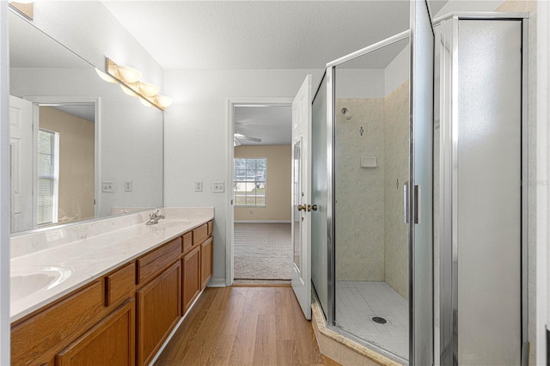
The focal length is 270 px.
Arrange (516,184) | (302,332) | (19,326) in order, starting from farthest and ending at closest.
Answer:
(302,332) → (516,184) → (19,326)

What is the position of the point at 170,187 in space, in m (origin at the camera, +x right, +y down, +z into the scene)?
(-1.19, 0.05, 3.12)

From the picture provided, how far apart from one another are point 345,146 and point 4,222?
2950 millimetres

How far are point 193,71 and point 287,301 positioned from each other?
268 cm

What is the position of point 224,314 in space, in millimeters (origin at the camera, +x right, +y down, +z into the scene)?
(-446, 1169, 2436)

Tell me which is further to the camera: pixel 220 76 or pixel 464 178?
pixel 220 76

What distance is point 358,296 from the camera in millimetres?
2627

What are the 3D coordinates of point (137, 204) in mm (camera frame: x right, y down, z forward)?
(-1273, 204, 2553)

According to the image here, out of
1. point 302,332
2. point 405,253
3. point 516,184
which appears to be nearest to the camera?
point 516,184

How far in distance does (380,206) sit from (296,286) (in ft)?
4.09

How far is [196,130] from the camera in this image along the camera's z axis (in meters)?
3.12

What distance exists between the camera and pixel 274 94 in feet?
10.2

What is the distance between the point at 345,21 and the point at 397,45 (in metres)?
0.70

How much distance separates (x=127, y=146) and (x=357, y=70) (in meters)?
2.52

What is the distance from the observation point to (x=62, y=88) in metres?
1.66

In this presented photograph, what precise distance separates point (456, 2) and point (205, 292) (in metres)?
3.32

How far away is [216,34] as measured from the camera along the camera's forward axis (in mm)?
2439

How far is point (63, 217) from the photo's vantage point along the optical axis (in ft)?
5.38

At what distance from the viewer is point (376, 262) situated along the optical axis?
119 inches

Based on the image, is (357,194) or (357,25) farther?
(357,194)

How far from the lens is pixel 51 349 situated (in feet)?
2.94

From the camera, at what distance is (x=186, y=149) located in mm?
3125
